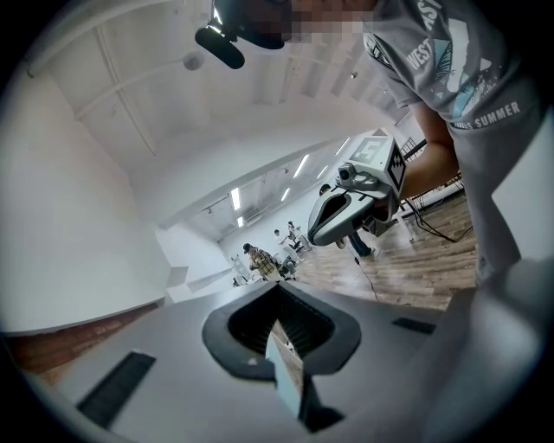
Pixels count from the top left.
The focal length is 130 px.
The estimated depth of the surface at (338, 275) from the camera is 2322 mm.
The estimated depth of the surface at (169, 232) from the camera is 1347 mm.
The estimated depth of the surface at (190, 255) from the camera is 2040 mm.
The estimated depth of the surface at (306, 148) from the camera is 1956 mm.
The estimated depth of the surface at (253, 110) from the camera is 1873 mm.
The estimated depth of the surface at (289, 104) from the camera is 2172 mm.
